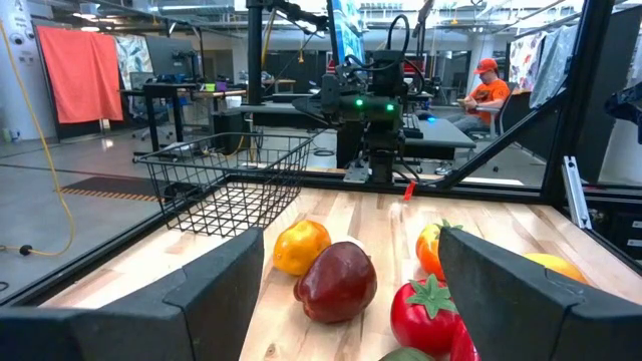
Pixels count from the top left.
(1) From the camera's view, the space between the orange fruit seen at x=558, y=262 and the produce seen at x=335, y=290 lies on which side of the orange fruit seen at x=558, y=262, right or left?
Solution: Left
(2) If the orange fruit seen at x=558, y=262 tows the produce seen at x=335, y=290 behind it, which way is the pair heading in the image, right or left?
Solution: Right
